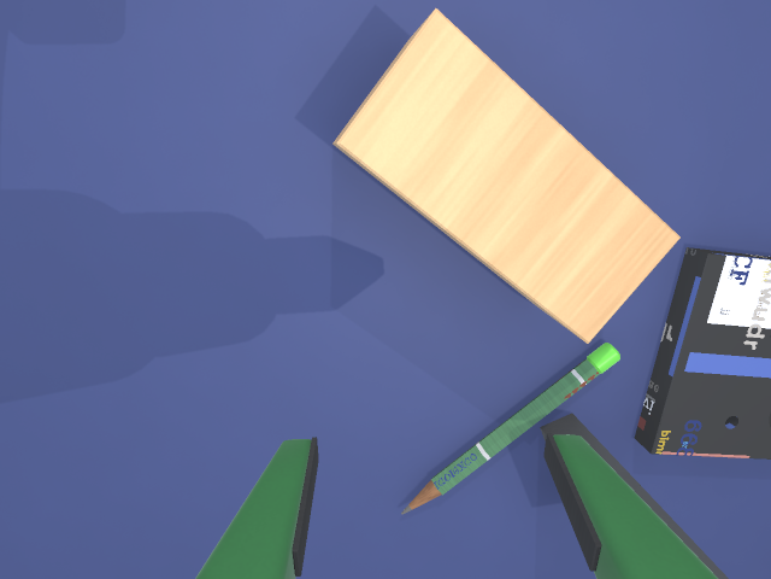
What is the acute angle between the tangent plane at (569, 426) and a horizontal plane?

90 deg

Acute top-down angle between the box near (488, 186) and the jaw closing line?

39 deg

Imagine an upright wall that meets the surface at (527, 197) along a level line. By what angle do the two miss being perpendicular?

0 deg

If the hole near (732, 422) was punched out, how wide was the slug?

0.7 cm

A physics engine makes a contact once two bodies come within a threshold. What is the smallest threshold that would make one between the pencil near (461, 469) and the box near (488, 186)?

3.5 cm

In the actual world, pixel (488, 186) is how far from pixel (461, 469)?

13.7 cm

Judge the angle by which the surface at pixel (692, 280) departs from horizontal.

90 deg

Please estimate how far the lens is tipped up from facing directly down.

17 deg

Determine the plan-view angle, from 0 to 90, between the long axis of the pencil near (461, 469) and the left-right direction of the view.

39 deg

